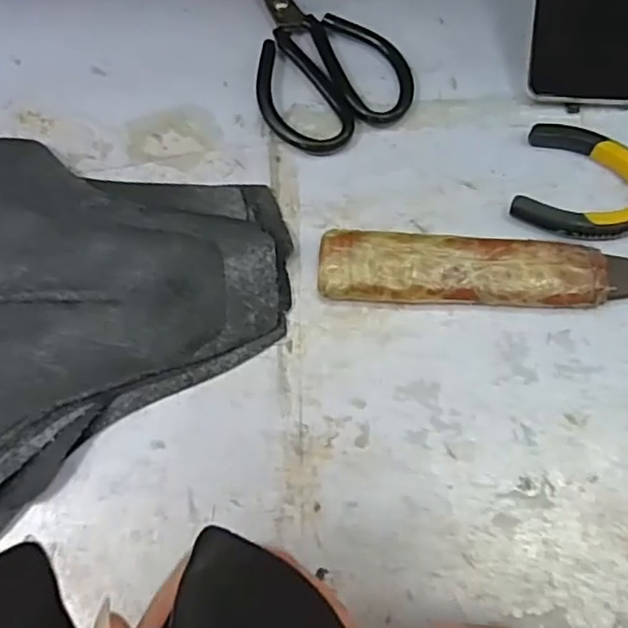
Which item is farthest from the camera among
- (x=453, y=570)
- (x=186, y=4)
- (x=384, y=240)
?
(x=186, y=4)

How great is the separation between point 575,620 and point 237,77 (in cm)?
36.2

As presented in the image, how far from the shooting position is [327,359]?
1.176 ft

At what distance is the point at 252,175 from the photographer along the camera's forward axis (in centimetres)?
39.5

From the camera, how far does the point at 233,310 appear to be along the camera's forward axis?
14.14 inches

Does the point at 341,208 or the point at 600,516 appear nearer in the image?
the point at 600,516

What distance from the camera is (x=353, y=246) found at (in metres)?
0.358

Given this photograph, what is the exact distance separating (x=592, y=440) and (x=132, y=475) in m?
0.237

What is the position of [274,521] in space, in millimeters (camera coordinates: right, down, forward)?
(-18, 99, 336)

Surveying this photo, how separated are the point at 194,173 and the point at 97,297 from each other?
0.316 ft

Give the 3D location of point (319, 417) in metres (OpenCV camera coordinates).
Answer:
(0.004, 0.052, 0.350)

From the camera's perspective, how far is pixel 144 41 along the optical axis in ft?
1.412

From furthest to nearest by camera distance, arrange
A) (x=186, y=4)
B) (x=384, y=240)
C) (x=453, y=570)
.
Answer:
(x=186, y=4)
(x=384, y=240)
(x=453, y=570)

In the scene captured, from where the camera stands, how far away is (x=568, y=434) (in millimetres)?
336

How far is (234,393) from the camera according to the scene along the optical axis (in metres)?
0.357

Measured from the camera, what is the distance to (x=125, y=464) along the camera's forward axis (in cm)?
35.3

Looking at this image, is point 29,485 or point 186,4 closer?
point 29,485

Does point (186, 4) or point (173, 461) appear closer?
point (173, 461)

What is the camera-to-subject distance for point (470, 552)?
0.325 metres

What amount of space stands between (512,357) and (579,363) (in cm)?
3.6

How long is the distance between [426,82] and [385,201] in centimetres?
9.3

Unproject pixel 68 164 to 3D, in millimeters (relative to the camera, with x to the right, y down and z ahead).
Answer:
(-152, -95, 401)

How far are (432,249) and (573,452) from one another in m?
0.128
